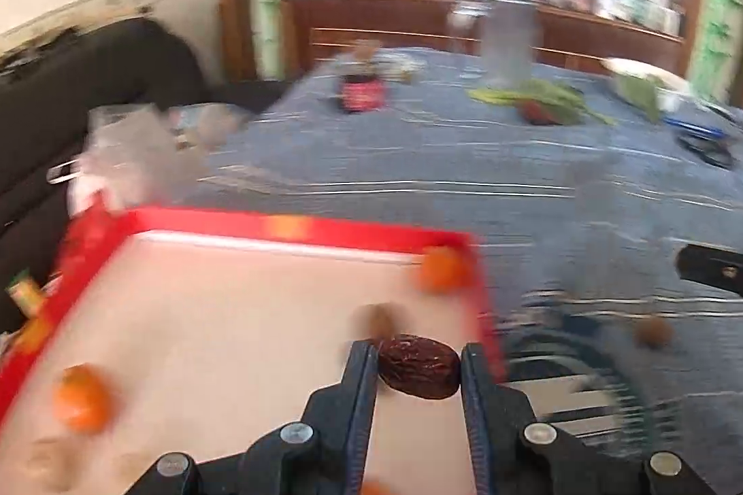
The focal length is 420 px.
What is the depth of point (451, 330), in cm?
23.4
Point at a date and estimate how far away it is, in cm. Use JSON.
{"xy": [419, 375], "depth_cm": 12.1}
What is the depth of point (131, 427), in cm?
15.8
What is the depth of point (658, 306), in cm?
25.4
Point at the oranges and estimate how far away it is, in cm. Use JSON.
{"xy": [80, 396], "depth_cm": 13.8}
